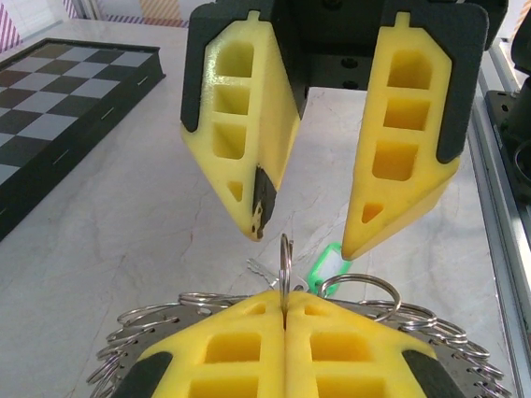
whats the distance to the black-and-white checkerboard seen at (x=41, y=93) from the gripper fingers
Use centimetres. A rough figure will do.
Around 43cm
